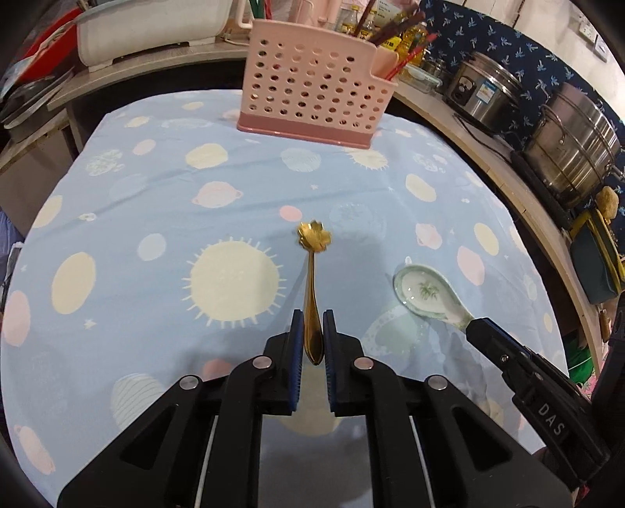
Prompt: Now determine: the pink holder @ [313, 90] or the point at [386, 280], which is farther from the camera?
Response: pink holder @ [313, 90]

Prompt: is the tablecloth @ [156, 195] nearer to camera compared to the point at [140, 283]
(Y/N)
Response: N

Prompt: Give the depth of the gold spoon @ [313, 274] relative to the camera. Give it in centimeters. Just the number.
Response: 17

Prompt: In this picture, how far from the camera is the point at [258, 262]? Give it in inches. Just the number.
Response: 7

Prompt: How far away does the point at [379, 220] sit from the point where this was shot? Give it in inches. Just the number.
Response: 9

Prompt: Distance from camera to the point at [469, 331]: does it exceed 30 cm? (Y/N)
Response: N

